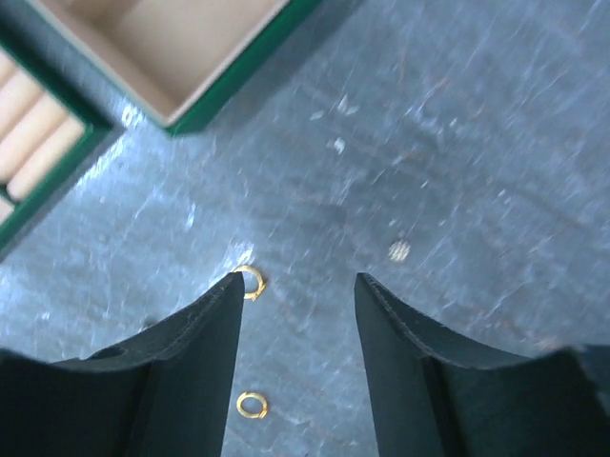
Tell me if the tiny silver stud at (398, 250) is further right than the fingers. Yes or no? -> yes
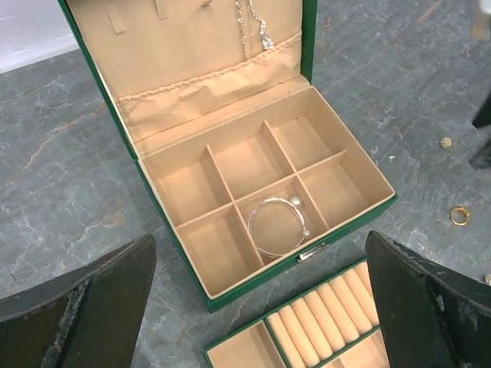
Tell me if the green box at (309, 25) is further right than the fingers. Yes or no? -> yes
